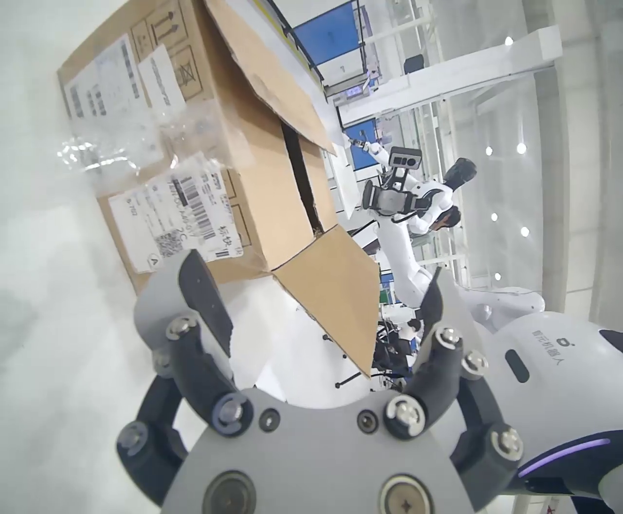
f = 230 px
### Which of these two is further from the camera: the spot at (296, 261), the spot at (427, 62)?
the spot at (427, 62)

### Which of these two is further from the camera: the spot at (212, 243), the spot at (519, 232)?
the spot at (519, 232)

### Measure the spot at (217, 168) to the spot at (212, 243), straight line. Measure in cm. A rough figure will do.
about 7 cm

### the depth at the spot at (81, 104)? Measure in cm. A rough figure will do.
about 20 cm

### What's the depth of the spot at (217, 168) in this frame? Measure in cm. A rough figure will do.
about 18 cm

